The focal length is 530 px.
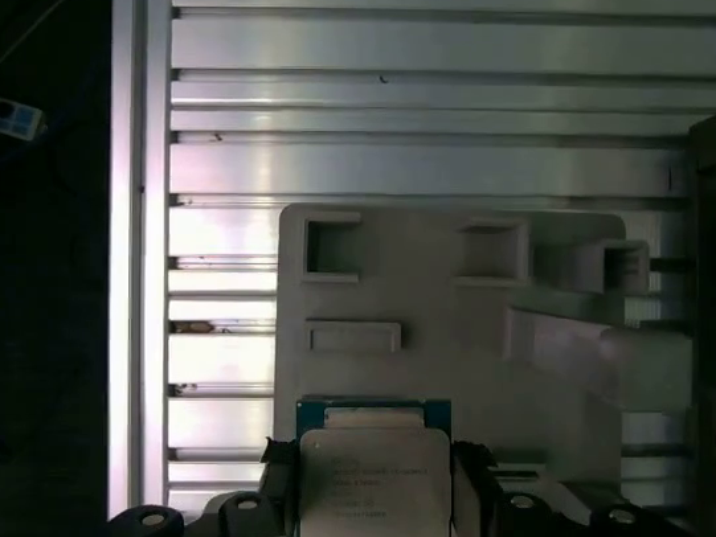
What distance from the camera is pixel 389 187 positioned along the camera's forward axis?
1.087 ft

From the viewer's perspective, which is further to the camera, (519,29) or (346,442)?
(519,29)

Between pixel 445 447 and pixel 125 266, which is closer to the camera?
pixel 445 447

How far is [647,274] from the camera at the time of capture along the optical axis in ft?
0.965

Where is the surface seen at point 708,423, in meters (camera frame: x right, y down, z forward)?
(0.214, 0.095, 0.324)

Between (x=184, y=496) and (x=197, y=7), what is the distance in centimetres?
31.0

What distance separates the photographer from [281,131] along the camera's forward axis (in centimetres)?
33.0

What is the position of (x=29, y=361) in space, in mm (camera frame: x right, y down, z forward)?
(-711, 202, 1107)

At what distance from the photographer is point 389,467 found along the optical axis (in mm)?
149

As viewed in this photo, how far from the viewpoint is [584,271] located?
0.306 meters

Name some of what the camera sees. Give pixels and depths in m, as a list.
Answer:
- ribbed metal table (425, 56): 0.334 m
- edge rail (139, 201): 0.328 m
- grey fixture tray (450, 322): 0.326 m
- cpu (375, 492): 0.149 m

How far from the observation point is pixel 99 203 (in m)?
1.114

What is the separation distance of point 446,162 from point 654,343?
179 millimetres

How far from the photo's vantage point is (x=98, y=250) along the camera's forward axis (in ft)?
3.654

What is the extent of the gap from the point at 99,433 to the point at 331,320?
1012 mm

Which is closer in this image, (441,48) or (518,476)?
(518,476)

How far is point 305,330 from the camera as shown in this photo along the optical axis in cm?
31.0

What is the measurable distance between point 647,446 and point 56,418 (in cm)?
115.9
